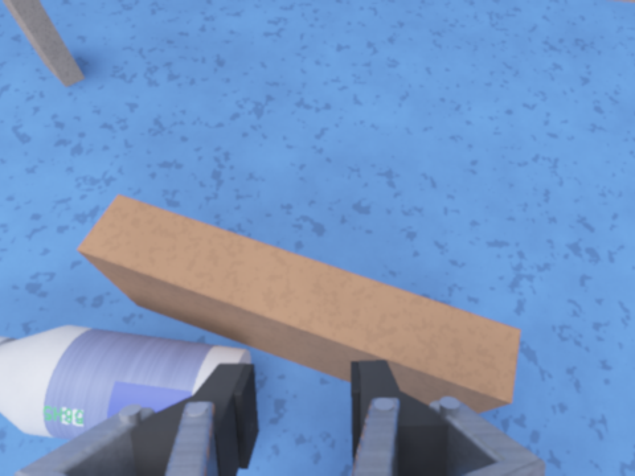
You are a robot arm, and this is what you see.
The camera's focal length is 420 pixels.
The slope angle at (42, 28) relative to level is 90°.
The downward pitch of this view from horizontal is 61°.
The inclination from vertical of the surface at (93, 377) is 89°.
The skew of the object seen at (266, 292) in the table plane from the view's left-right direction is 20°.
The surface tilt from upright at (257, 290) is 90°.
